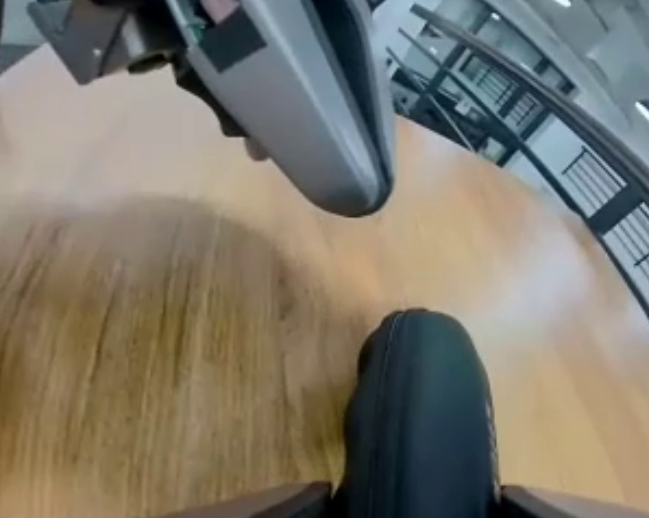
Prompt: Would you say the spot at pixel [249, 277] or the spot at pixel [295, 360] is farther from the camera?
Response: spot at pixel [249, 277]

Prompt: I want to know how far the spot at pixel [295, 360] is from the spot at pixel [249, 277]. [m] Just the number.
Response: 0.056

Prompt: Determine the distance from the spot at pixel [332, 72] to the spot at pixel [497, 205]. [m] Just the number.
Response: 0.413

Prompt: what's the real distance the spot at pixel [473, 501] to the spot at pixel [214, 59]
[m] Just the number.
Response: 0.155

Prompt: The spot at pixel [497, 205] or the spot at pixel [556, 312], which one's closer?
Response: spot at pixel [556, 312]

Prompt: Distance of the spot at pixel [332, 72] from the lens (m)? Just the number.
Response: 0.099

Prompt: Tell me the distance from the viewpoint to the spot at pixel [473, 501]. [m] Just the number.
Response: 0.079

